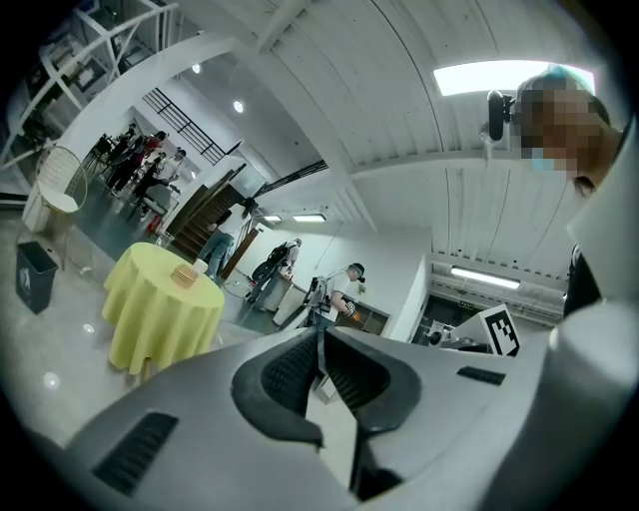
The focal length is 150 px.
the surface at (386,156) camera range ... 155 centimetres.
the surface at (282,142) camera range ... 537 centimetres.
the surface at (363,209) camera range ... 233 centimetres.
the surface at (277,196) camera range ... 383 centimetres.
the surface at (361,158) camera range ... 177 centimetres.
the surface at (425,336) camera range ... 321 centimetres.
